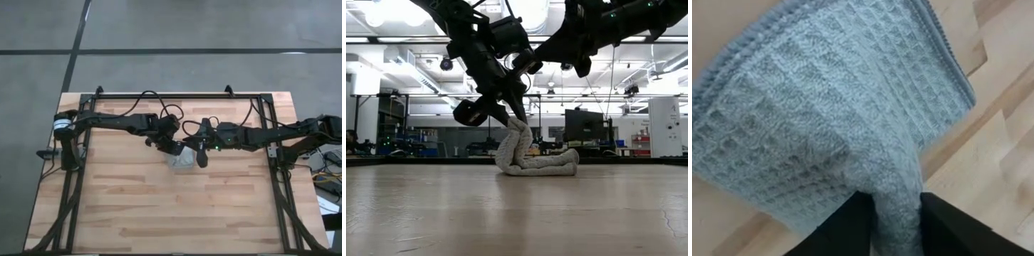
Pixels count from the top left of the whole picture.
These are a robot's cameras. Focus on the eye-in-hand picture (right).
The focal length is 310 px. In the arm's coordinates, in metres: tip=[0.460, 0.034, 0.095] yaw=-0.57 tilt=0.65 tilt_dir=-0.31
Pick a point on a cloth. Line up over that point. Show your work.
Cloth: at (817, 100)
Spot straight below the gripper: (805, 164)
Gap right in the image ≈ -0.019 m, ignoring height (the point only appears right of the landing spot because of the viewpoint)
Gap up in the image ≈ 0.037 m
Image right, in the arm's axes = (cos(yaw), sin(yaw)) = (cos(-0.57), sin(-0.57)) = (0.842, -0.540)
Image up, in the arm's axes = (-sin(yaw), cos(yaw)) = (0.540, 0.842)
Move = gap right × image right + gap up × image up = -0.019 × (0.842, -0.540) + 0.037 × (0.540, 0.842) = (0.004, 0.041) m
New position = tip + move = (0.460, 0.034) + (0.004, 0.041) = (0.464, 0.075) m
Distance to move = √(0.004² + 0.041²) = 0.041 m
Lined up before moving (within 0.02 m)? 0.041 ≥ 0.02, so no
